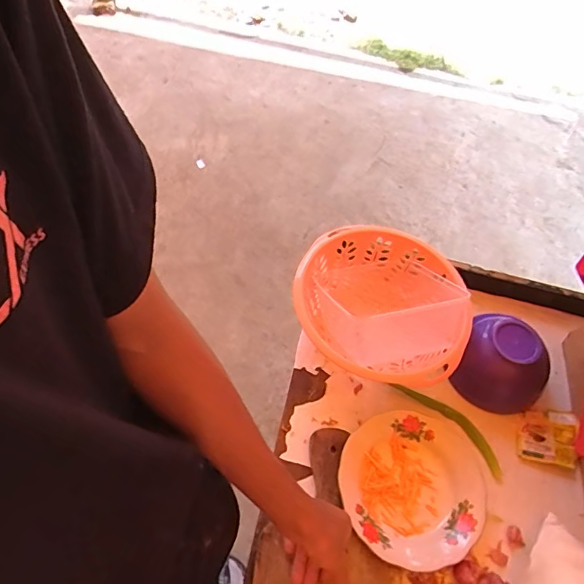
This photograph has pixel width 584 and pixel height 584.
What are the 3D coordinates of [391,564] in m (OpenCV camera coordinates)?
(0.114, 0.311, 0.541)

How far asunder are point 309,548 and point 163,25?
268.7 centimetres

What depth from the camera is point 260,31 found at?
2496mm

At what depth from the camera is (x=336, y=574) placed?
495 millimetres

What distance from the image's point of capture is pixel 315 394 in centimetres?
66.7

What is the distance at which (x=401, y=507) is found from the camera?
591 mm

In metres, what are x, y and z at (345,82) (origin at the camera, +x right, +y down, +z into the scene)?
(0.242, -0.956, 2.167)

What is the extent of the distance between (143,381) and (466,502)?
1.481ft

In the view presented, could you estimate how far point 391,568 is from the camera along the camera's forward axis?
545 millimetres

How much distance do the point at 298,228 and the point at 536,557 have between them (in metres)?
1.33

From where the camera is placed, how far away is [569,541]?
0.56 m

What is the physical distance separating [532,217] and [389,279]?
54.01 inches

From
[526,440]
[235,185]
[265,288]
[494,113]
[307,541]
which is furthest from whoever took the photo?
[494,113]

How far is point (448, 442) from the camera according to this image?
64.1 centimetres

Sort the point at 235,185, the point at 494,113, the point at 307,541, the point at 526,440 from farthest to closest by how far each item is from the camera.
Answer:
the point at 494,113 → the point at 235,185 → the point at 526,440 → the point at 307,541

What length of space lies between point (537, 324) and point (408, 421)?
31.0cm

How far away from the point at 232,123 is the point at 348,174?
543mm

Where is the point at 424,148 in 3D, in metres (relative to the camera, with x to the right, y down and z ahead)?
(0.542, -0.586, 1.941)

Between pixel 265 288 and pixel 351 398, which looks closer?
pixel 351 398

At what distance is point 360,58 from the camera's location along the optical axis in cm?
230.8

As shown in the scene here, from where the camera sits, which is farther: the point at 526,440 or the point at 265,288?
the point at 265,288

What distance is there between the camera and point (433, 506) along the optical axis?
0.60 m

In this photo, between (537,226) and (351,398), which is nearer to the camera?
(351,398)
